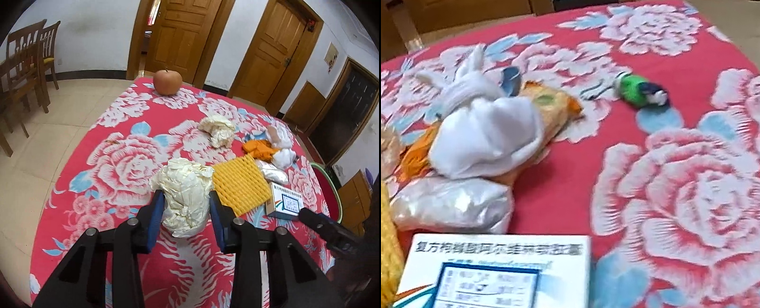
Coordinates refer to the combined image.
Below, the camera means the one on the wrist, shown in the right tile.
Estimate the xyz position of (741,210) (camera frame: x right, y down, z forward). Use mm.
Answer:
(96, 27, 176)

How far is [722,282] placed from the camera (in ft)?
0.485

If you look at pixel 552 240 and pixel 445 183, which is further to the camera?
pixel 445 183

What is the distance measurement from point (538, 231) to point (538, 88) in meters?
0.110

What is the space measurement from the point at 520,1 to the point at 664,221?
1.958m

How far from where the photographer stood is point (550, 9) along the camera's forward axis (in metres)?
1.752

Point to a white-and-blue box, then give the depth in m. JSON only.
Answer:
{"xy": [500, 290], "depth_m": 0.137}

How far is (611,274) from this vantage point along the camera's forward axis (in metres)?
0.160

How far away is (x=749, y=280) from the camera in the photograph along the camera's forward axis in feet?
0.479

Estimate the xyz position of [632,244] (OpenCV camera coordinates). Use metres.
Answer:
(0.032, 0.044, 0.170)

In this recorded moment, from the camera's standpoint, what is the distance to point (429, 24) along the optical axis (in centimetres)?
202.2

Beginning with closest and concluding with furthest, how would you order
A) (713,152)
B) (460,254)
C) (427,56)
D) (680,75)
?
(460,254) → (713,152) → (680,75) → (427,56)

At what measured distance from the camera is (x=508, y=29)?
1.318ft

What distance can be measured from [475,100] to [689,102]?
0.156 m

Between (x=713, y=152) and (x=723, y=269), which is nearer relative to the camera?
(x=723, y=269)

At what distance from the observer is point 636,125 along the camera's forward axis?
0.237 meters

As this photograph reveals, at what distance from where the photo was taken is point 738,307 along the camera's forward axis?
0.451ft

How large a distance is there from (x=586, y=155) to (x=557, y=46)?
16.6cm
